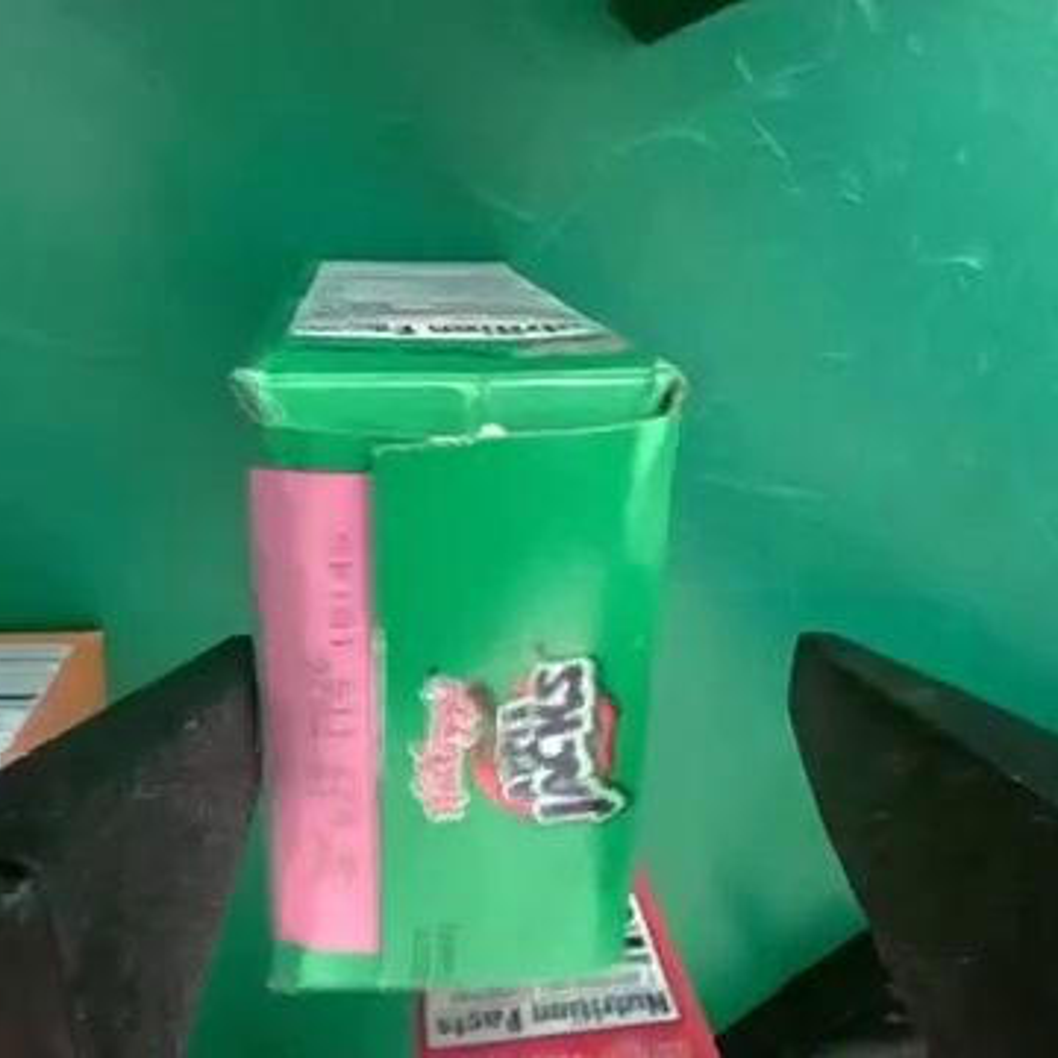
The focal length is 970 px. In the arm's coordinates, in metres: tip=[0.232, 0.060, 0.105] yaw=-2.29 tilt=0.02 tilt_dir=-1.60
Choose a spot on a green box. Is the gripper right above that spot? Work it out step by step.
Green box: at (456, 677)
Spot straight below the gripper: (557, 693)
Offset right in the image ≈ -0.012 m
Offset up in the image ≈ 0.007 m
Image right, in the arm's axes = (cos(yaw), sin(yaw)) = (cos(-2.29), sin(-2.29)) = (-0.659, -0.752)
Image up, in the arm's axes = (-sin(yaw), cos(yaw)) = (0.752, -0.659)
Move = offset right · image right + offset up · image up = -0.012 · (-0.659, -0.752) + 0.007 · (0.752, -0.659) = (0.013, 0.004) m
Target = tip + move = (0.232, 0.060) + (0.013, 0.004) = (0.245, 0.064) m
Distance to move = √(0.013² + 0.004²) = 0.014 m
Lined up (within 0.02 m)? 0.014 < 0.02, so yes
